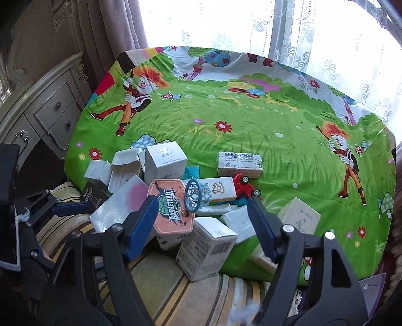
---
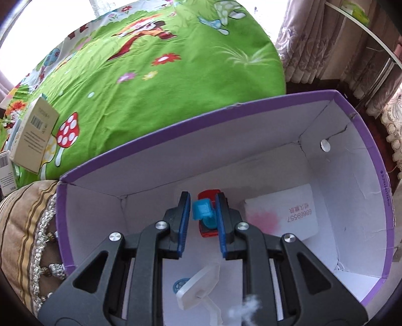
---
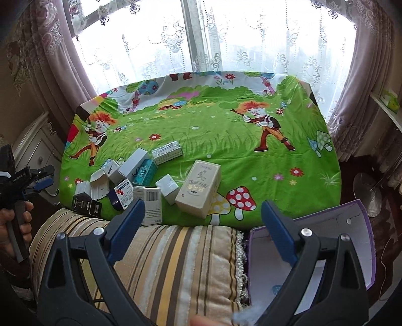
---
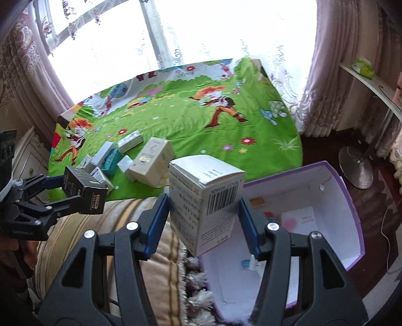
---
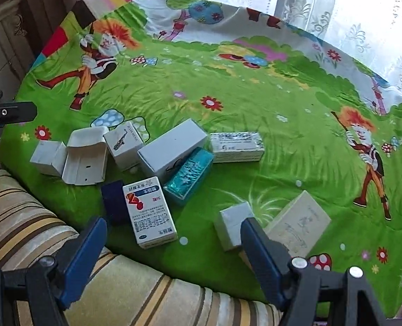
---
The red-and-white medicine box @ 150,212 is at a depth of 8.3 inches.
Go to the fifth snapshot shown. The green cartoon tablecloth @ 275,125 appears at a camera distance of 13.5 inches.
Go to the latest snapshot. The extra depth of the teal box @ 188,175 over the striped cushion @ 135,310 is 4.0 inches.
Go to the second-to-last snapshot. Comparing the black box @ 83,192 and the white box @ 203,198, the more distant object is the black box.
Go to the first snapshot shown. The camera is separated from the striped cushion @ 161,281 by 4.8 inches.
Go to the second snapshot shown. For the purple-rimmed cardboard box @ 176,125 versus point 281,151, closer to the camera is the purple-rimmed cardboard box @ 176,125.
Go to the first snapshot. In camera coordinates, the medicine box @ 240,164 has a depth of 9.4 inches.
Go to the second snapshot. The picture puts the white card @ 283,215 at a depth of 5.6 inches.
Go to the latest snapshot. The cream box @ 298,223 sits 8.1 inches from the camera.
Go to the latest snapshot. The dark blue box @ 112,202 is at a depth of 8.9 inches.
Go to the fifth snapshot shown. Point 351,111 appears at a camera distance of 16.0 inches.
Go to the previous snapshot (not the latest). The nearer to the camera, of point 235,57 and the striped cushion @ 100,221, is the striped cushion @ 100,221.
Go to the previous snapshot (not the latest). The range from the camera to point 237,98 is 19.1 inches.
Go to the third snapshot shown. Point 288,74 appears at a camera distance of 24.8 inches.
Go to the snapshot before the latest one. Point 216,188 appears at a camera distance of 3.4 inches.
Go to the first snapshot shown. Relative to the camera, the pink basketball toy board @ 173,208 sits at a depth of 6.0 inches.
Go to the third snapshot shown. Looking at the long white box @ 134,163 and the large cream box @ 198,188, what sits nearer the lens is the large cream box.
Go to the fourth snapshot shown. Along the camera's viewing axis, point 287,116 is 13.6 inches out.
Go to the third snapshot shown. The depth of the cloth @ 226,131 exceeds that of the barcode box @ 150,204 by 7.1 inches.
